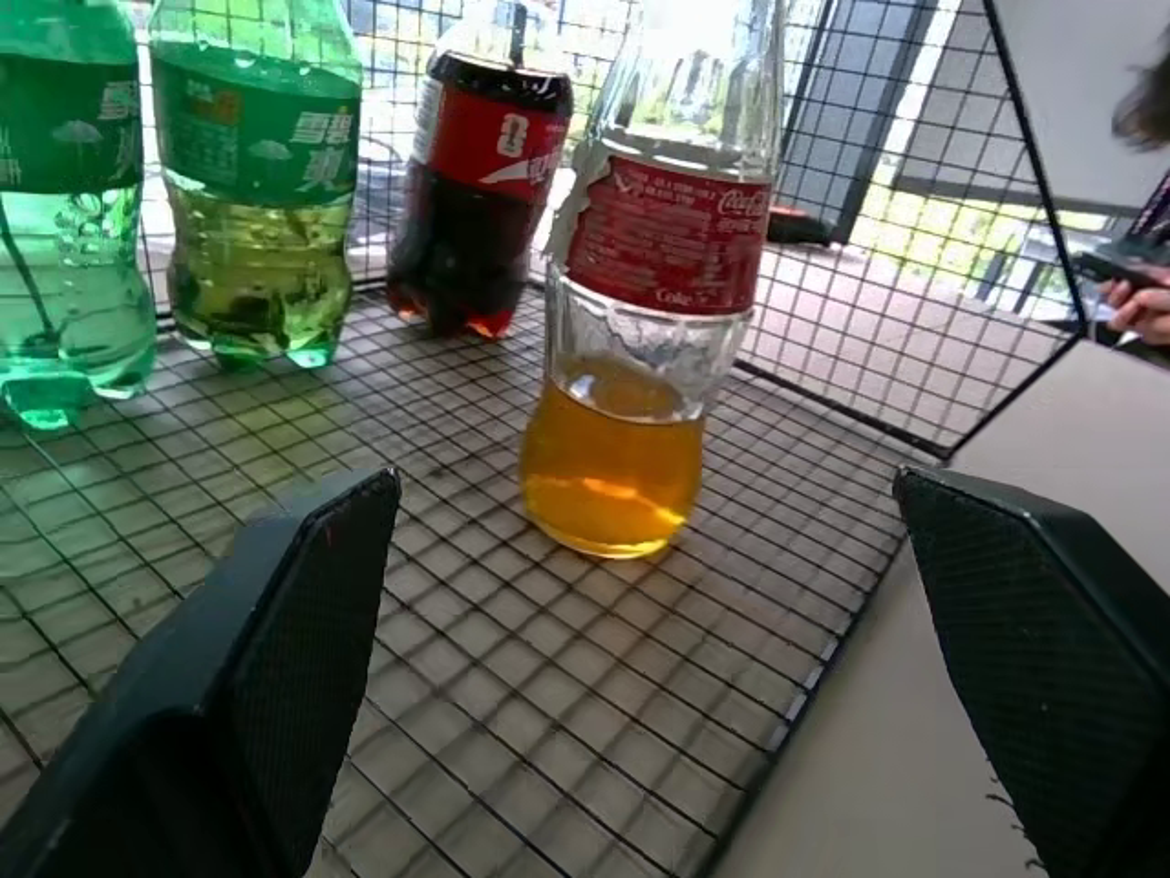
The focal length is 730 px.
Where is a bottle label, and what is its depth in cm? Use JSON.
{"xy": [70, 128], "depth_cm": 18.0}
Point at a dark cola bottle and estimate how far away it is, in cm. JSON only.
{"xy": [498, 90], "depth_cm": 27.8}
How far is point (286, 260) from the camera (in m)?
0.248
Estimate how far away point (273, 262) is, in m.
0.246
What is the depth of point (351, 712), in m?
0.081
